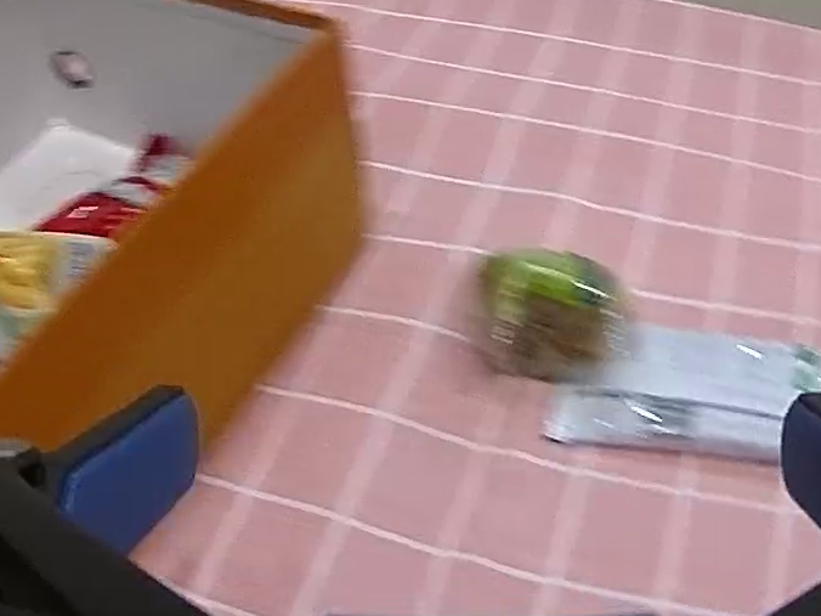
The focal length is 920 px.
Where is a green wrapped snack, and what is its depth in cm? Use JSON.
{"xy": [544, 310], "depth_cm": 33.1}
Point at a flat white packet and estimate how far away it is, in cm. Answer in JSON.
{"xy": [718, 389], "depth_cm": 33.8}
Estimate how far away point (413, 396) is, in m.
0.347
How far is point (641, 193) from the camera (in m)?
0.433
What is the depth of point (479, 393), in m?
0.349
